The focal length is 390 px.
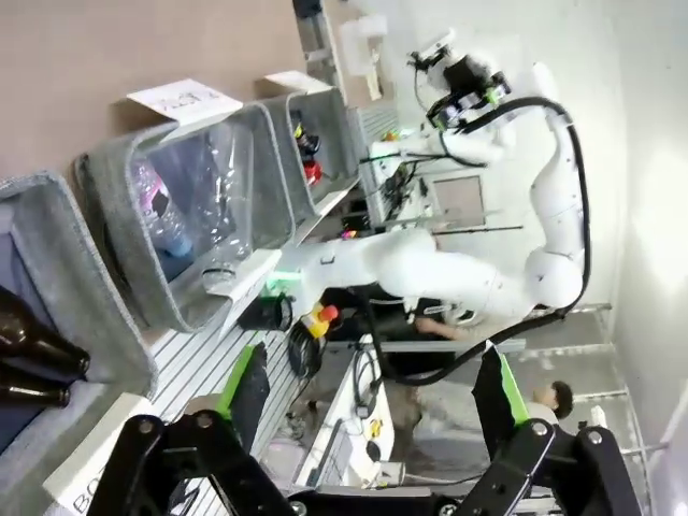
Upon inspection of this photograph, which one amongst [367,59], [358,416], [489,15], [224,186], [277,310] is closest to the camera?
[224,186]

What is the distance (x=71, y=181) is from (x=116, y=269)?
0.11 meters

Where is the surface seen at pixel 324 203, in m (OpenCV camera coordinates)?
(-0.038, -0.115, 0.742)

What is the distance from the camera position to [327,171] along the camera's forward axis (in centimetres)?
91.5

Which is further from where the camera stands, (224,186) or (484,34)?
(484,34)

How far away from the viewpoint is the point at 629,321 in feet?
8.11

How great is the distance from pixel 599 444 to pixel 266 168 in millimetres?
569

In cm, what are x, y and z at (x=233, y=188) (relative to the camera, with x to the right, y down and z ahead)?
(-17.5, -11.9, 59.6)

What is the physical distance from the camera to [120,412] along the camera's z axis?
283 millimetres

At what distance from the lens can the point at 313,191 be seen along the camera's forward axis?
2.711 ft

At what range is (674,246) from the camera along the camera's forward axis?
1868mm

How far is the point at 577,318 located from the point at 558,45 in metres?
2.29

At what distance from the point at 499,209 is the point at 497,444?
325.2 cm

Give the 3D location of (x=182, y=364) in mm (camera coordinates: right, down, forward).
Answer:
(-294, 184, 653)

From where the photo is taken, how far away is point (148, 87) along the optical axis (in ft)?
1.45

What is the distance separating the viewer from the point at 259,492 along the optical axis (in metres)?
0.07

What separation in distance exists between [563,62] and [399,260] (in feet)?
8.94

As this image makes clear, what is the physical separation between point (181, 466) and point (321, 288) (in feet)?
2.76

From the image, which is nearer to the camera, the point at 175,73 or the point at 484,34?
the point at 175,73

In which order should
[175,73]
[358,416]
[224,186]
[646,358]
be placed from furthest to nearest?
[646,358] > [358,416] > [224,186] > [175,73]

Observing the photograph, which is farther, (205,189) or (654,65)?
(654,65)

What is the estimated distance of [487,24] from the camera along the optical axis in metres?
2.49

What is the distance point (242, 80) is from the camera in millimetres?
647
